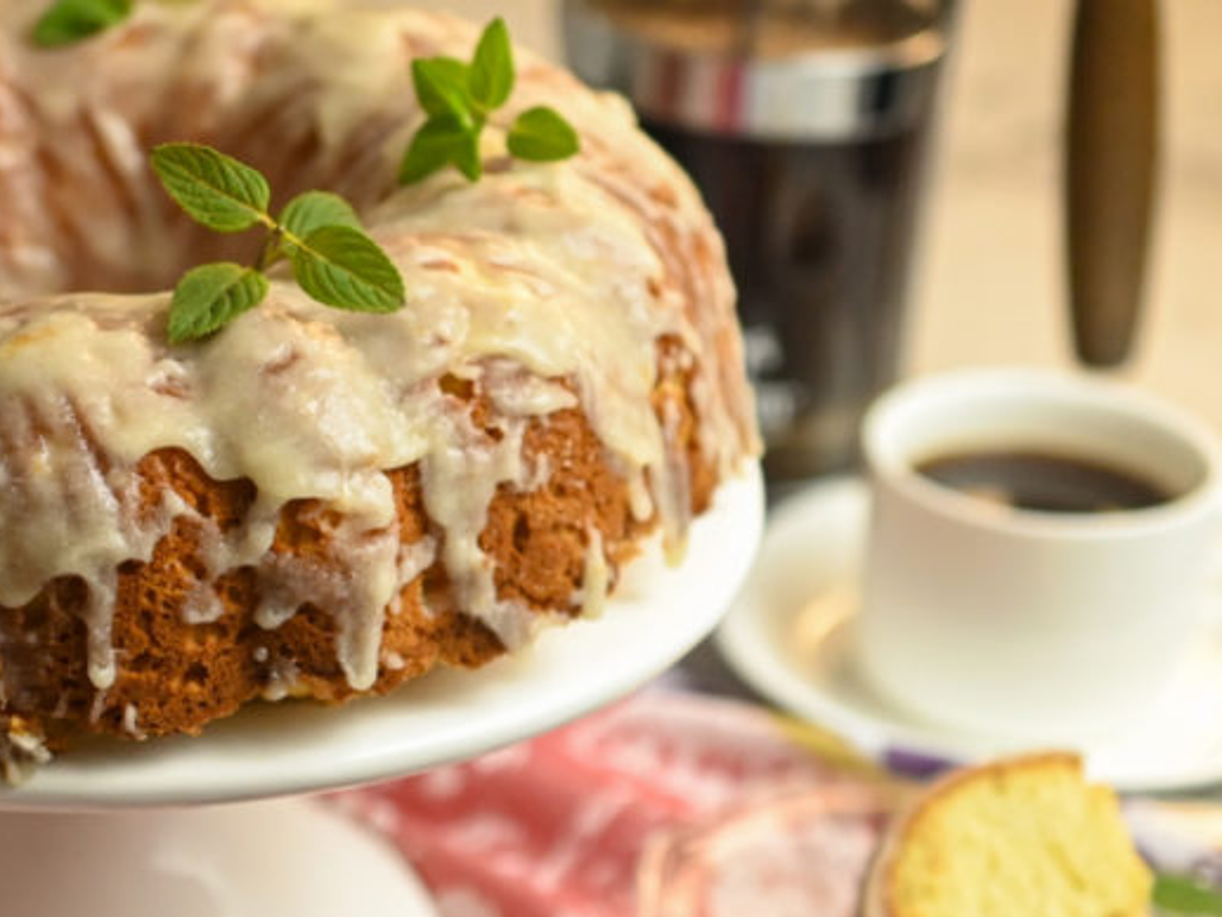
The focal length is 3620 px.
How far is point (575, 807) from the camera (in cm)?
85.0
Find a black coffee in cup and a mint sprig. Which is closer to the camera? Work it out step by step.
Black coffee in cup: pixel (1045, 480), depth ≈ 91.0 cm
Mint sprig: pixel (287, 239), depth ≈ 66.9 cm
Compare the depths: 66.9 < 91.0
Closer: mint sprig
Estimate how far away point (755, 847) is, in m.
0.837
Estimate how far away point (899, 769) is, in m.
0.866
